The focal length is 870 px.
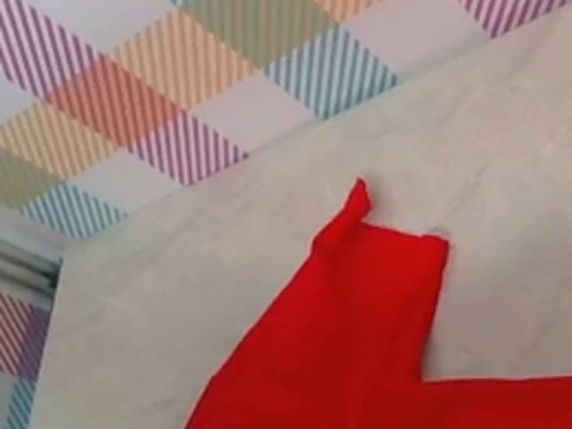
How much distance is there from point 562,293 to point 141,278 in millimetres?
462

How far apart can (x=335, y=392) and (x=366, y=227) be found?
132mm

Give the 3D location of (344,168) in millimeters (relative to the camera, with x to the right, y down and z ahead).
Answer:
(50, -38, 726)

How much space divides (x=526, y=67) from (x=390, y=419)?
0.915 ft

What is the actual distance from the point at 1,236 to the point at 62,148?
19.2 cm

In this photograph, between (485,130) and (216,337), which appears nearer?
(485,130)

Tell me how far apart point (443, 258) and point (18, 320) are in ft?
1.918

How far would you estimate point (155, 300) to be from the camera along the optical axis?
0.835m

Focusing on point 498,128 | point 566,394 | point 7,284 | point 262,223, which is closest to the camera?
point 566,394

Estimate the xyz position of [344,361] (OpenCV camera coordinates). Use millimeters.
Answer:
(43, 107, 622)

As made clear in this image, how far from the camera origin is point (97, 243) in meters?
0.954

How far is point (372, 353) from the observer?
1.980 feet

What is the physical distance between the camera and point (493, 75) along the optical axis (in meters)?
0.652

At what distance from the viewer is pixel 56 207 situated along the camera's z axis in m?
0.932

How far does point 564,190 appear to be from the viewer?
559mm

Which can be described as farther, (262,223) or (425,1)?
(262,223)

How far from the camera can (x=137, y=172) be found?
2.849ft

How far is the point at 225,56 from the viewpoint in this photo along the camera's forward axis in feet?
2.374

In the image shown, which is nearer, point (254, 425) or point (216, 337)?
point (254, 425)

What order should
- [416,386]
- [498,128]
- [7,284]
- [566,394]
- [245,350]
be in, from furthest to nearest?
1. [7,284]
2. [245,350]
3. [498,128]
4. [416,386]
5. [566,394]

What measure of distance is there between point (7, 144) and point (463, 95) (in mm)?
429

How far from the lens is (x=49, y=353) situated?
92.6cm

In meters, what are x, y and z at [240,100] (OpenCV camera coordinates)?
(-0.036, -0.098, 0.767)
